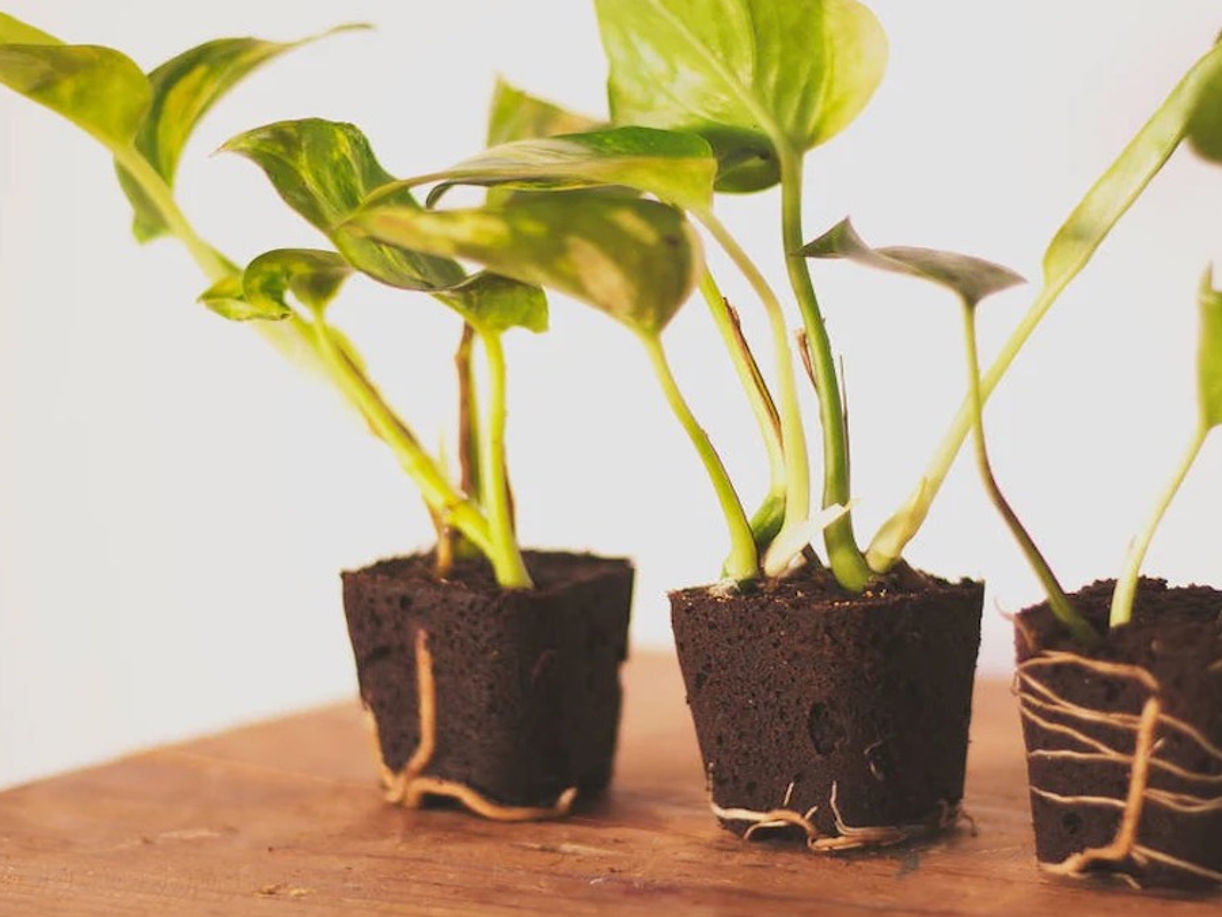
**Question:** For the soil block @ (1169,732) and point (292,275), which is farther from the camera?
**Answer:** Point (292,275).

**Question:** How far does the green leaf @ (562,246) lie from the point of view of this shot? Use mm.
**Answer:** 378 mm.

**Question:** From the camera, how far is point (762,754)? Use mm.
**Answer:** 414 mm.

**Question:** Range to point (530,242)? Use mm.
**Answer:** 376 mm.

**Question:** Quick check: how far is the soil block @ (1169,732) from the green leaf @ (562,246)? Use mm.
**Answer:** 113 mm.

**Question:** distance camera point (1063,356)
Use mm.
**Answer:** 562 mm.

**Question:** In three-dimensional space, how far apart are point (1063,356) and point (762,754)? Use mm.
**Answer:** 179 mm.

